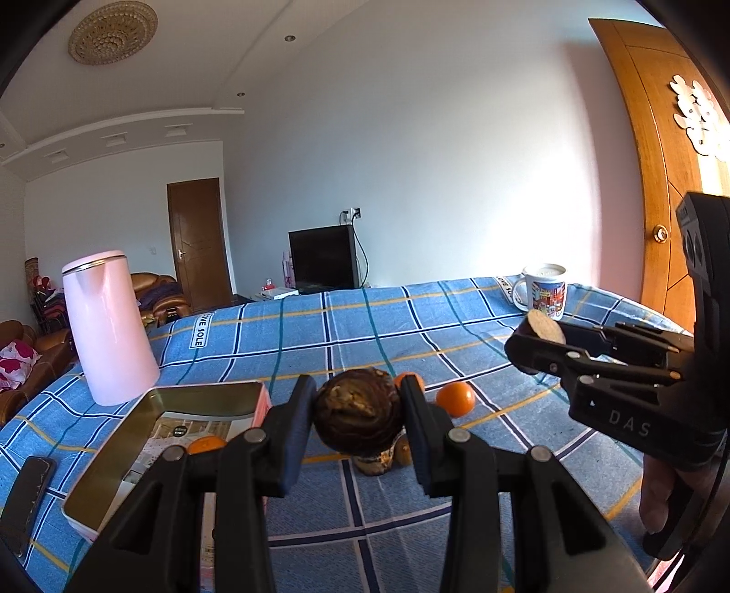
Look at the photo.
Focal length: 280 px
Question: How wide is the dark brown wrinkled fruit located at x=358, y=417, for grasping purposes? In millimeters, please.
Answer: About 33 mm.

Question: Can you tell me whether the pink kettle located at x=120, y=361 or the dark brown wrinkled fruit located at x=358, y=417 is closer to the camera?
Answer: The dark brown wrinkled fruit.

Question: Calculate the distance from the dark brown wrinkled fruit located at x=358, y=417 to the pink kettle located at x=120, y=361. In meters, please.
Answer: About 0.39 m.

